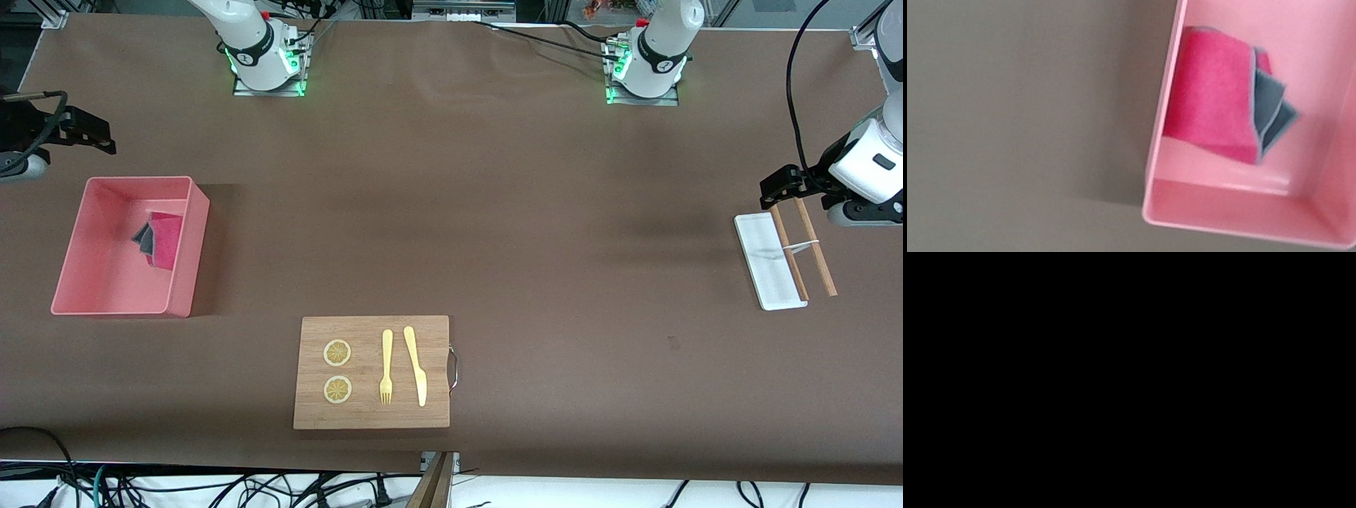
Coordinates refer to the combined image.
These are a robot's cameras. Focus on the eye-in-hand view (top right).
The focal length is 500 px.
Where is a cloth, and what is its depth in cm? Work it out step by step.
Position in the image: (1211, 93)
Edges: (1213, 153), (1251, 46)
Size in pixels = sqrt((1251 - 1213)^2 + (153 - 46)^2) = 114 px
Real size: about 13.0 cm
Distance from the camera = focal length * real size / size in pixels = 500 * 13.0 / 114 = 57.0 cm
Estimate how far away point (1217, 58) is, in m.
0.553
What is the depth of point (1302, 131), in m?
0.611
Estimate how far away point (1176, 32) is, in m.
0.482
